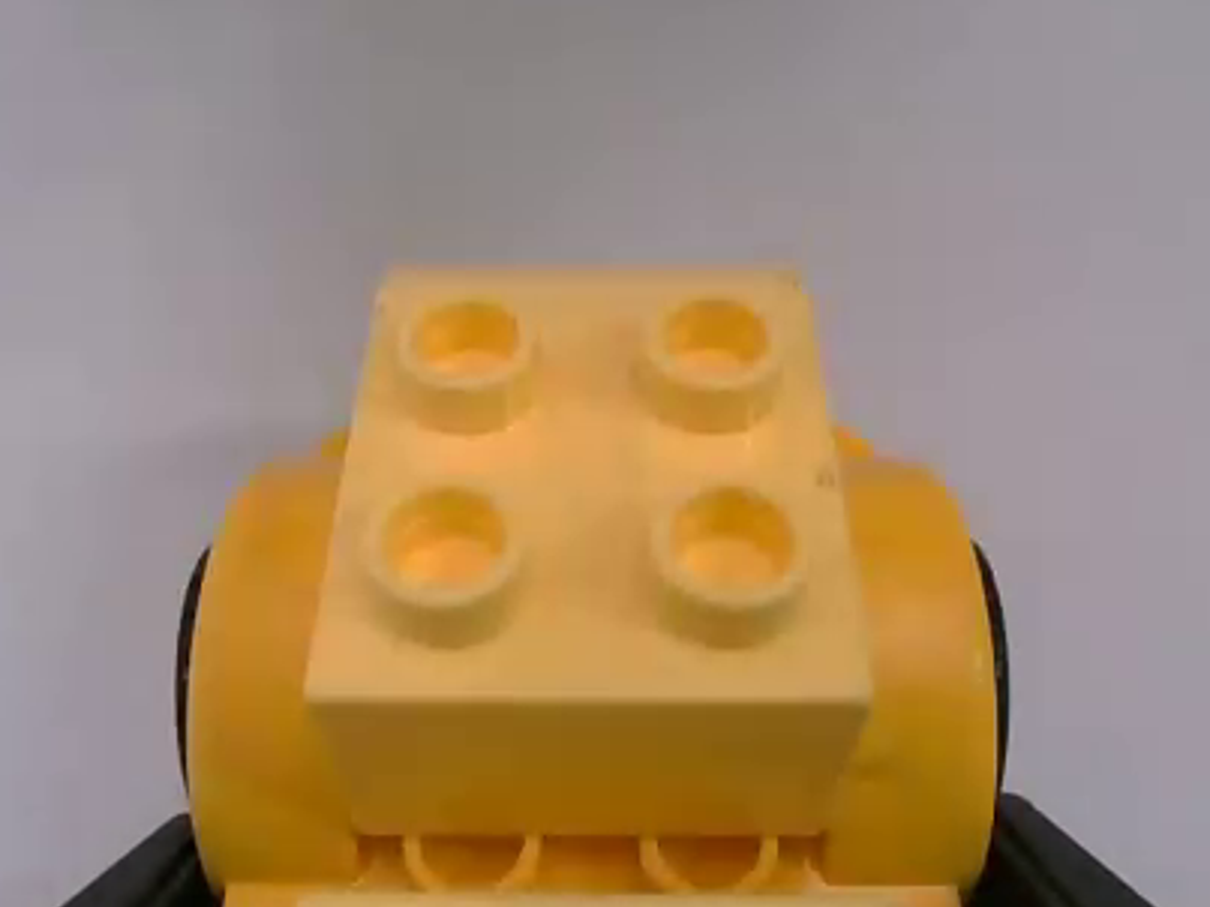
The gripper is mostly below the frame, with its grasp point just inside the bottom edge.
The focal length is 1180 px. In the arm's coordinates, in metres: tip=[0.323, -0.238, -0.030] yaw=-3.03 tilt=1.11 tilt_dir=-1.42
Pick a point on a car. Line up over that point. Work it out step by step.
Car: at (592, 755)
Going straight down, the gripper lands at: (593, 875)
Error right in the picture ≈ 0.004 m
Error up in the picture ≈ -0.003 m
Picture right, in the arm's axes = (cos(yaw), sin(yaw)) = (cos(-3.03), sin(-3.03)) = (-0.994, -0.111)
Picture up, in the arm's axes = (-sin(yaw), cos(yaw)) = (0.111, -0.994)
Move = error right × picture right + error up × picture up = 0.004 × (-0.994, -0.111) + (-0.003) × (0.111, -0.994) = (-0.004, 0.003) m
Target = tip + move = (0.323, -0.238) + (-0.004, 0.003) = (0.319, -0.235) m
Distance to move = √((-0.004)² + 0.003²) = 0.005 m
Already lined up (within 0.02 m)? 0.005 < 0.02, so yes
